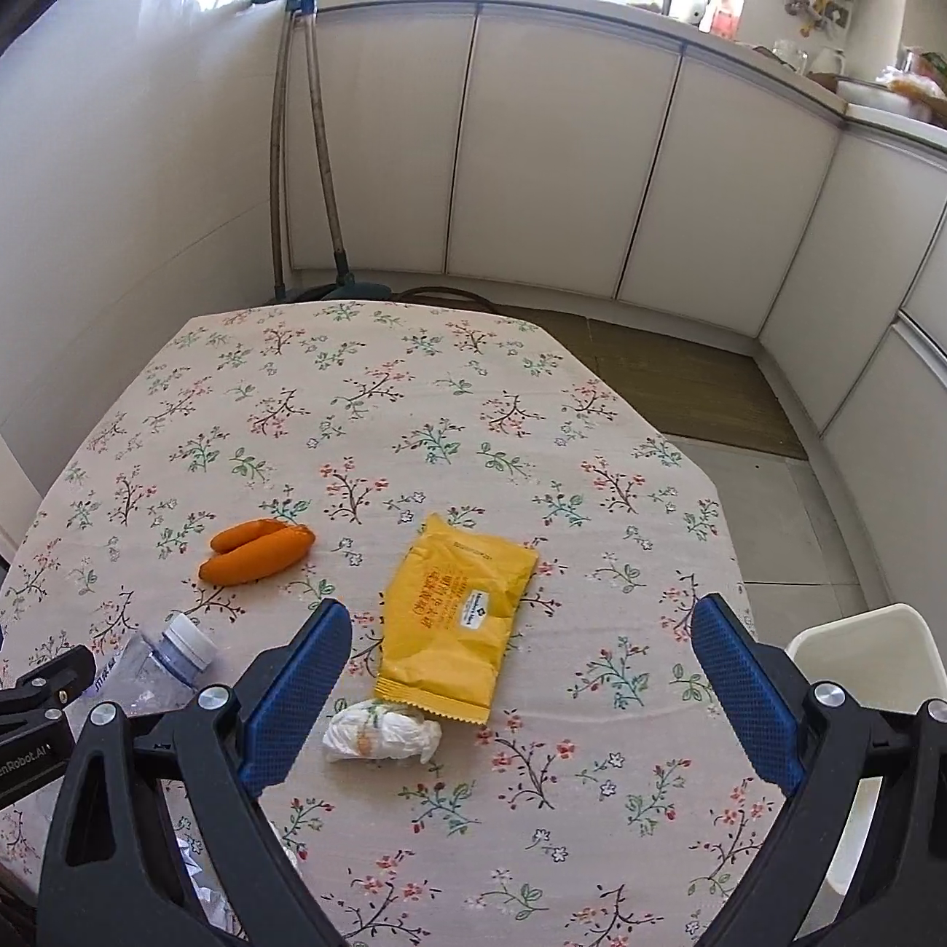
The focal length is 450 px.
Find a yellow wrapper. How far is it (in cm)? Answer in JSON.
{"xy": [451, 599], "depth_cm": 25.0}
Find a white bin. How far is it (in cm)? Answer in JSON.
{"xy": [884, 655], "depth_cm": 32.4}
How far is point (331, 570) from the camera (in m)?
0.266
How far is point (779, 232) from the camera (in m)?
0.798
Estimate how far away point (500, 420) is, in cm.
37.8
